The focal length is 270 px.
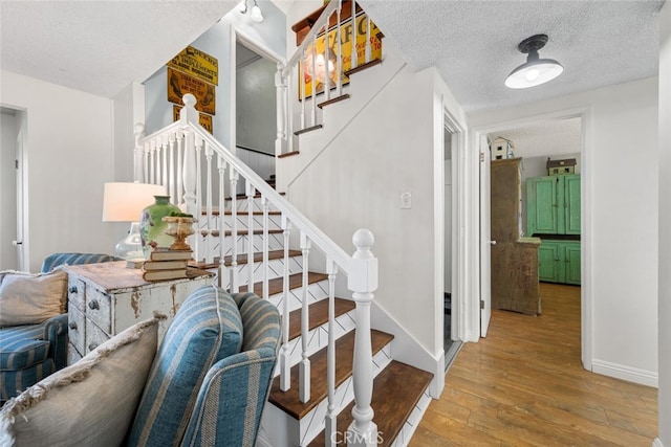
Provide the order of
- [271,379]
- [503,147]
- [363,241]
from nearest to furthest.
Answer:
[271,379]
[363,241]
[503,147]

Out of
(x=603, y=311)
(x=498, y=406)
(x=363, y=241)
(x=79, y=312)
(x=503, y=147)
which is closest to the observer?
(x=363, y=241)

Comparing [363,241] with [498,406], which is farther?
[498,406]

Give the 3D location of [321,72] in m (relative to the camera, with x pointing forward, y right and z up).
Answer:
(2.82, -0.15, 1.57)

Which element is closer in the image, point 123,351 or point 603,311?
point 123,351

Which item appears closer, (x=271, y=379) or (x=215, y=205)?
(x=271, y=379)

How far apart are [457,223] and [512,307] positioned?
179 cm

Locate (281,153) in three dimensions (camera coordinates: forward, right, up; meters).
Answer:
(2.60, -0.52, 0.67)

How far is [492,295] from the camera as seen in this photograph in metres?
3.55

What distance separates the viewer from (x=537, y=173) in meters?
5.44

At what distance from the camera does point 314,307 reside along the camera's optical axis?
189cm

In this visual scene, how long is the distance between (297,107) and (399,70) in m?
1.42

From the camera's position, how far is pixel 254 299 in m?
0.94

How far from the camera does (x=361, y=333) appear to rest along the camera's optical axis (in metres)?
1.05

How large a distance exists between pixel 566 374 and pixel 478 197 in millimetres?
1551

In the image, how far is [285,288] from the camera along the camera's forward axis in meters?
1.24

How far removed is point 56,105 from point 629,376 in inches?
196

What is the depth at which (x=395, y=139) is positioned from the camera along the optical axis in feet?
6.37

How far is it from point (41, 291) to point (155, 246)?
1050 millimetres

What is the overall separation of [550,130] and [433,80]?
2.94m

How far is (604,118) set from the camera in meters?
2.06

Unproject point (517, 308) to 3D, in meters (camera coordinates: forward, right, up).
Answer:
(3.36, 2.25, -1.05)

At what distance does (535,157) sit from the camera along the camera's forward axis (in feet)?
17.9
